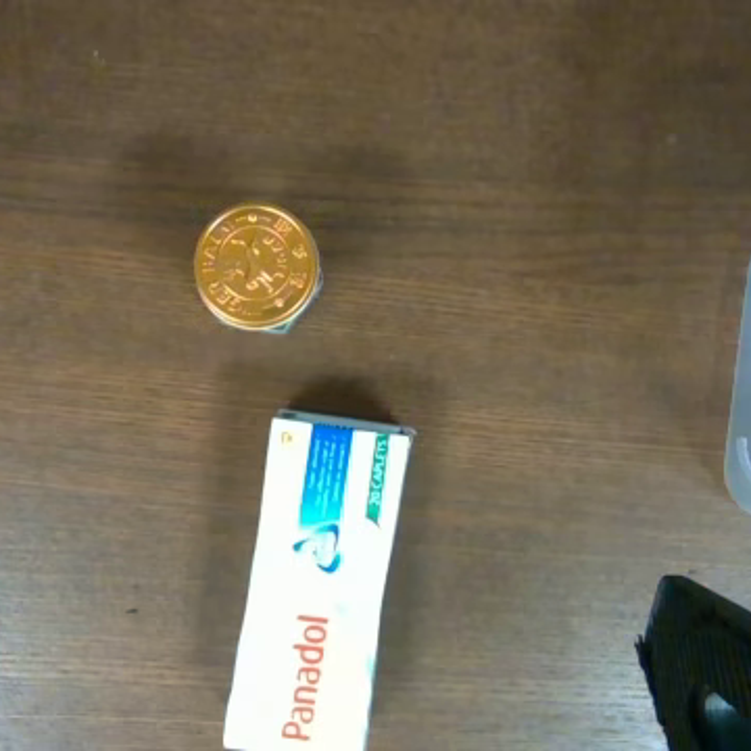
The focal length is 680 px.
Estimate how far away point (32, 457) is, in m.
0.262
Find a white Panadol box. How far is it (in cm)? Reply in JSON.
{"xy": [324, 585], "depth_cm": 23.1}
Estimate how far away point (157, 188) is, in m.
0.263
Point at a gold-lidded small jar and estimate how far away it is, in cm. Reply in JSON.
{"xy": [257, 265], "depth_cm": 21.3}
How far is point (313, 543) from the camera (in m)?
0.231
